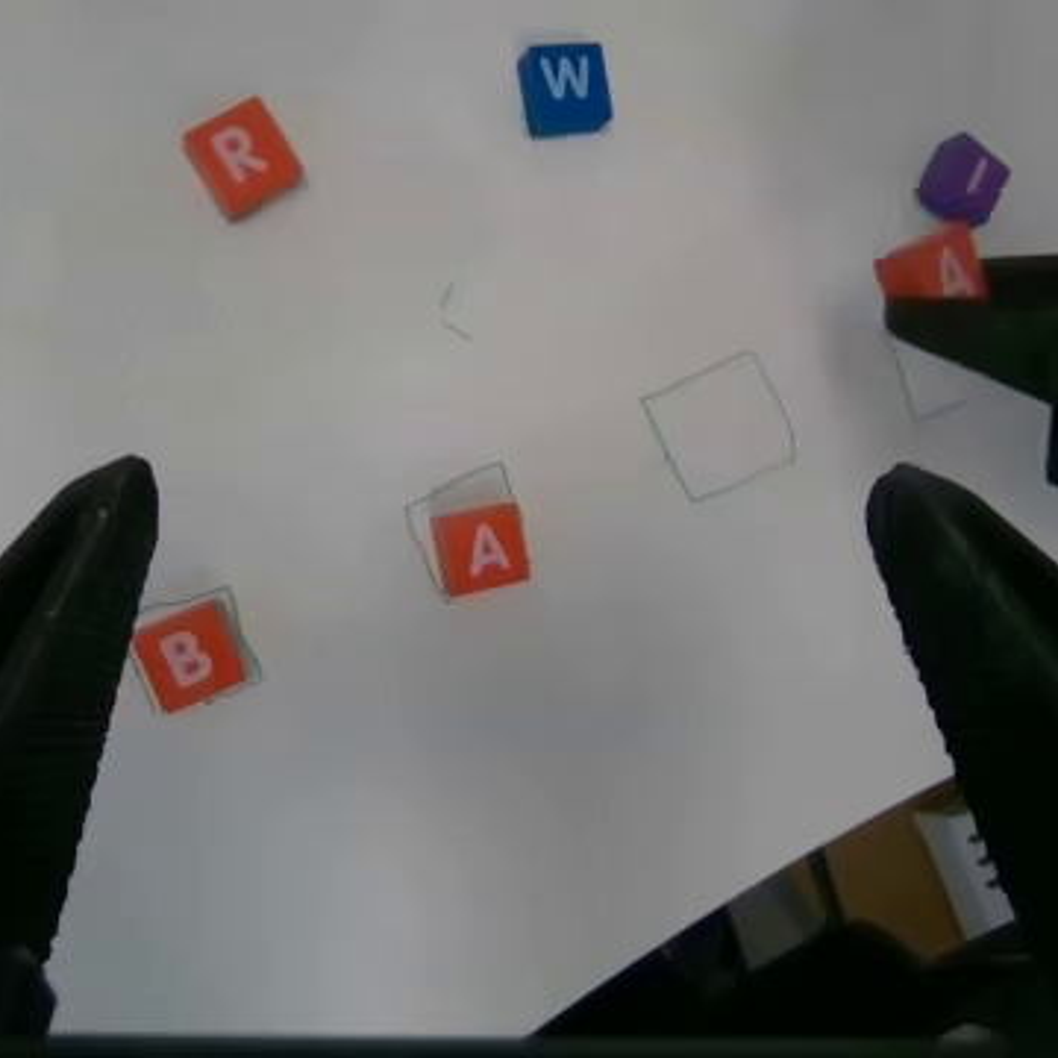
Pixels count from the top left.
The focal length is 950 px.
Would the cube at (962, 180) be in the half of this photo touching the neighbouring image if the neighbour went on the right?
yes

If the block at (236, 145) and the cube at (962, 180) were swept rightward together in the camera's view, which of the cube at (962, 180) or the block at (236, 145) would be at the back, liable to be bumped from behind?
the block

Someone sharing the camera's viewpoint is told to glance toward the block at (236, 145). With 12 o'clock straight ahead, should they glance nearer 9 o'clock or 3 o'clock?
9 o'clock

